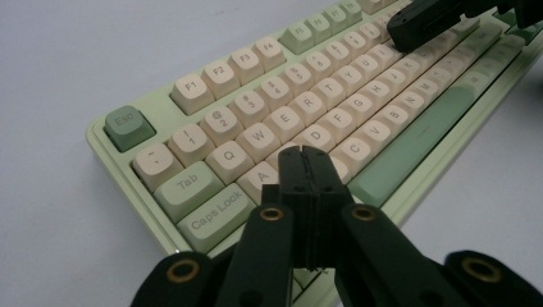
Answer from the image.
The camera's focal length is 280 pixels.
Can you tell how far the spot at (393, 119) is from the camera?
15.8 cm
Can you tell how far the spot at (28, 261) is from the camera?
13.2 cm
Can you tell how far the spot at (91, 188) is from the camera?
15.5 cm
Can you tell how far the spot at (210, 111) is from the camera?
14.5 cm
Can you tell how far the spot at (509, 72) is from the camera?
20.3 cm
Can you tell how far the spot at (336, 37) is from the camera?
20.0 cm
